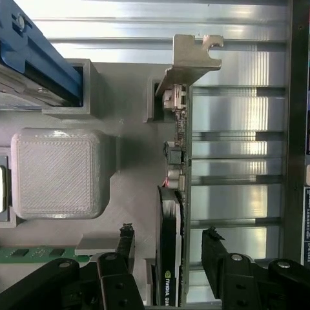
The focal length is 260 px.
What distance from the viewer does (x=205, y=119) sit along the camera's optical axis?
0.738 ft

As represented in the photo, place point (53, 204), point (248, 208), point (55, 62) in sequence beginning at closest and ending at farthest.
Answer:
point (53, 204), point (55, 62), point (248, 208)

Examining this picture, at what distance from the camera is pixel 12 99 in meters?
0.151

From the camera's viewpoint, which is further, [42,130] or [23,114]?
[23,114]

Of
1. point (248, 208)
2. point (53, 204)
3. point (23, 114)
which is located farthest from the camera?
point (248, 208)

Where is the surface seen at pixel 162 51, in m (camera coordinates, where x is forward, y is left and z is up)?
(0.220, -0.006, 0.089)

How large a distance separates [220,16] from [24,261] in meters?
0.257

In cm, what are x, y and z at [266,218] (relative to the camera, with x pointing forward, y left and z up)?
(23.1, -10.3, -5.9)

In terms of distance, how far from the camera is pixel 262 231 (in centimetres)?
23.2

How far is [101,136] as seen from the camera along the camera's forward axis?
0.268 ft

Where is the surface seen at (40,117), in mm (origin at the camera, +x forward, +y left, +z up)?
(211, 94, 31)

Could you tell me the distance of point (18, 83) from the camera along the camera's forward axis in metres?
0.114

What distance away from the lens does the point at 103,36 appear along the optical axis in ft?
0.713

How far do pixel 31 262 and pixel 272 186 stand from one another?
8.31 inches

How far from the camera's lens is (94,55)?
0.714 feet

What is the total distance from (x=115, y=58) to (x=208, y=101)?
8.9 centimetres

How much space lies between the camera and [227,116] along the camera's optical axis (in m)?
0.225

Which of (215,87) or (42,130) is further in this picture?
(215,87)

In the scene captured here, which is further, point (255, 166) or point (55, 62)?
point (255, 166)

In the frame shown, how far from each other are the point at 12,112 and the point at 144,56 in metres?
0.120

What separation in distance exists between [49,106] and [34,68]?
0.067 m

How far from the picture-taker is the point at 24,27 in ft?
0.310
